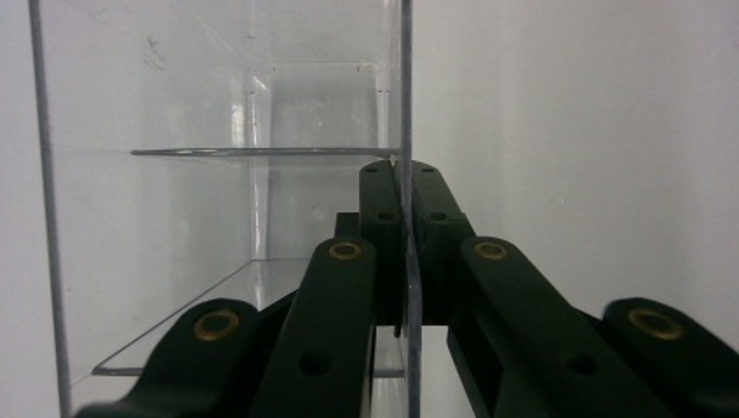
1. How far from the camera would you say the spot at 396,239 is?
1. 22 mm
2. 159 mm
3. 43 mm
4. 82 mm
4
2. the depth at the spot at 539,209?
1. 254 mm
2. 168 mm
2
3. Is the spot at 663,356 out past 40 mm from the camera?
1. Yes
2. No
1
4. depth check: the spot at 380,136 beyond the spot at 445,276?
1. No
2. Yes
2
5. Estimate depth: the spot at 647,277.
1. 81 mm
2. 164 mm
2
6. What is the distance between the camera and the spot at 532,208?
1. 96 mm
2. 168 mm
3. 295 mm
2
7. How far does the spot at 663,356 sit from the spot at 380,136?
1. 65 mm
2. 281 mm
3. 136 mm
3
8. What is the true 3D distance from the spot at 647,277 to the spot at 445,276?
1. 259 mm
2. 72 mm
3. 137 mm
3
